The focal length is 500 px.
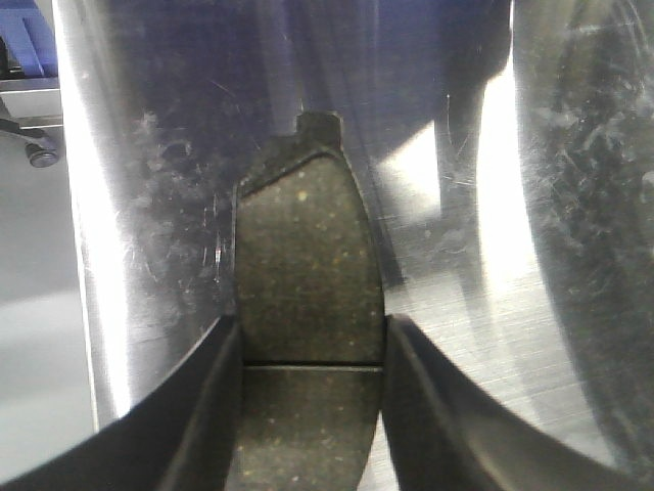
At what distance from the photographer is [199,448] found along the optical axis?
0.079 metres

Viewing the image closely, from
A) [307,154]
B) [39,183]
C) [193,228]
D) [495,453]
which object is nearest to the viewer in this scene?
[495,453]

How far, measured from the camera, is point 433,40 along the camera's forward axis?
1.044ft

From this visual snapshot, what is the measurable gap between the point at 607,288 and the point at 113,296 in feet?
0.855

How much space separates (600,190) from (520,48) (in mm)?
102

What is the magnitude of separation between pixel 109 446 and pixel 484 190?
258mm

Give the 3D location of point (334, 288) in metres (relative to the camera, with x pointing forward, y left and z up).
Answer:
(0.116, -0.004, -0.014)

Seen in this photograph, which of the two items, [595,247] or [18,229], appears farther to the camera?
[18,229]

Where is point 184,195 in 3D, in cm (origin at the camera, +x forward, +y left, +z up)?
(26.7, 6.9, 1.6)

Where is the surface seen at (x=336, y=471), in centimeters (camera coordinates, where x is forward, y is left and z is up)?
(12.8, -0.5, -6.1)

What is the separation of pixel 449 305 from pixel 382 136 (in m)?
0.101

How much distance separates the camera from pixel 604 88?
32.5 centimetres

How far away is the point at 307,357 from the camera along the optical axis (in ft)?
0.394

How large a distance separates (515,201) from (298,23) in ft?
0.544

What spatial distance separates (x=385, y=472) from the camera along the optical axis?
233 mm

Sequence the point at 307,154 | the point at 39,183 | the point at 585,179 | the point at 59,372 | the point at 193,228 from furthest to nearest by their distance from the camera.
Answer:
the point at 39,183 > the point at 59,372 > the point at 585,179 > the point at 193,228 > the point at 307,154

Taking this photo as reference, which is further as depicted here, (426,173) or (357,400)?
(426,173)

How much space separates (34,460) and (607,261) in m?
1.075

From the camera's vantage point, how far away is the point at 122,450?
6.7 centimetres

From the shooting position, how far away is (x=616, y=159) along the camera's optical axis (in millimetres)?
310

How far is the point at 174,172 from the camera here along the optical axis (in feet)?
0.886

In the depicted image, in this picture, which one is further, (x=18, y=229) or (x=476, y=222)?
(x=18, y=229)

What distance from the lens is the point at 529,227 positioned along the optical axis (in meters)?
0.286
